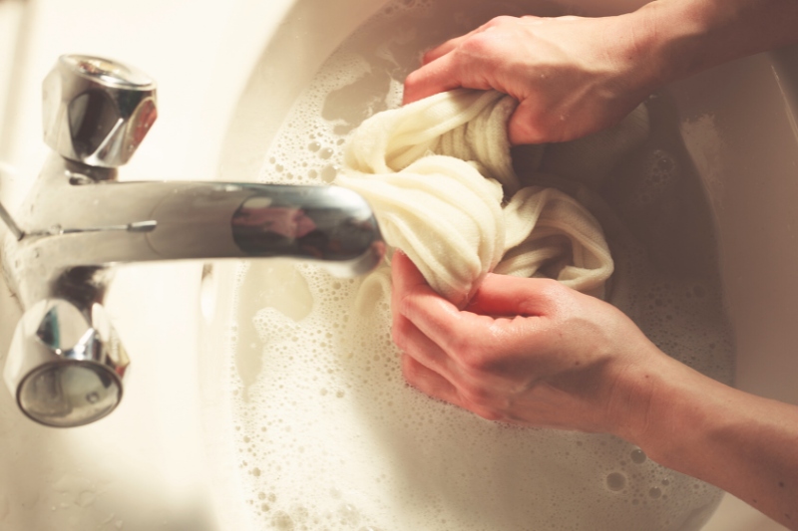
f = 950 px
<question>Seen from the camera, which is farther off, the twisted cloth at [467, 200] or the faucet handle at [97, 110]?</question>
<answer>the twisted cloth</answer>
<question>Give the 3D distance separating the point at [158, 30] and the twisted cloth at [467, 200].</question>
<answer>18.4cm</answer>
<question>Is it the point at [236, 408] or the faucet spout at [187, 224] that's farther from the camera?</question>
<answer>the point at [236, 408]</answer>
